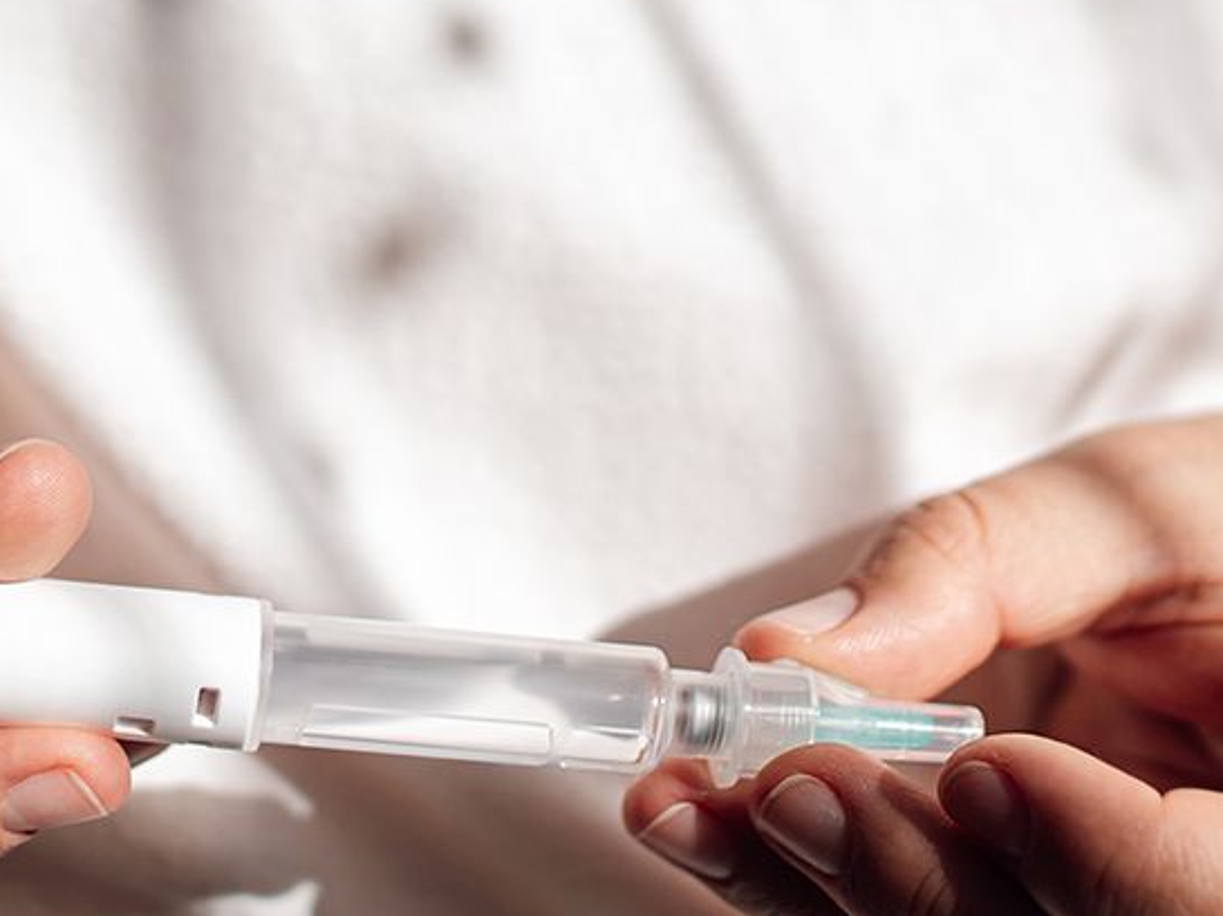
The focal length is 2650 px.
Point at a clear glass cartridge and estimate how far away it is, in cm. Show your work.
Location: (567, 699)
Endpoints: (272, 684), (979, 728)
Span in pixels = sqrt((979 - 272)^2 + (728 - 684)^2) = 708 px
Real span: about 7.2 cm
Distance = focal length * real span / span in pixels = 2650 * 7.2 / 708 = 26.9 cm
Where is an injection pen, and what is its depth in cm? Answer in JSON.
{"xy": [68, 648], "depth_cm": 25.2}
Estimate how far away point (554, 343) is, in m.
0.292
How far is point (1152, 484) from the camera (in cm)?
28.8
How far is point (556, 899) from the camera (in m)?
0.291
